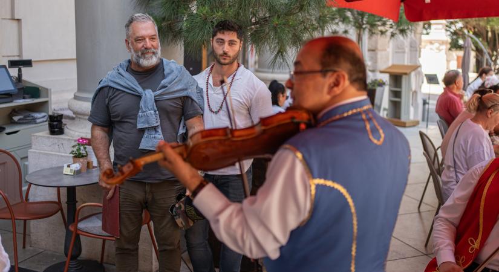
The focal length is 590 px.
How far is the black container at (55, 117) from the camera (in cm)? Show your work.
Edge pixels: (48, 117), (63, 117)
Physical size ≈ 12.7 cm
Size in the image = 63 - 48 = 15 px
Distance from the camera = focal length · physical size / size in the image = 590 · 12.7 / 15 = 499.5 cm
